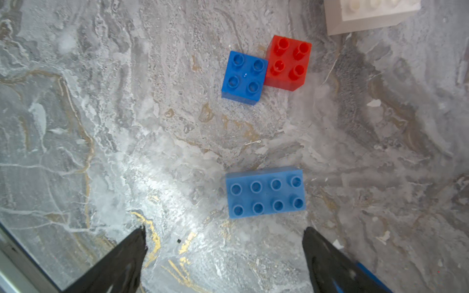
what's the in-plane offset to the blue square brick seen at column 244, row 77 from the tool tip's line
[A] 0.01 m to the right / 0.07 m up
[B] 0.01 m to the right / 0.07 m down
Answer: A
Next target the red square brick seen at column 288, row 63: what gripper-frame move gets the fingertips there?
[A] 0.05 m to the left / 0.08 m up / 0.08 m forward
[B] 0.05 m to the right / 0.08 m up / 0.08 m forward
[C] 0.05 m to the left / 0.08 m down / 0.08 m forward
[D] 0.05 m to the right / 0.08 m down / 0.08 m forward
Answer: B
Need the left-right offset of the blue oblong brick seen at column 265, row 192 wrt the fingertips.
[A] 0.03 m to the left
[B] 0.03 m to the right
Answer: B
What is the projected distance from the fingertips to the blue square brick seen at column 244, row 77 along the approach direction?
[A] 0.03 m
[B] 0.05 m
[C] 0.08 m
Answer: C
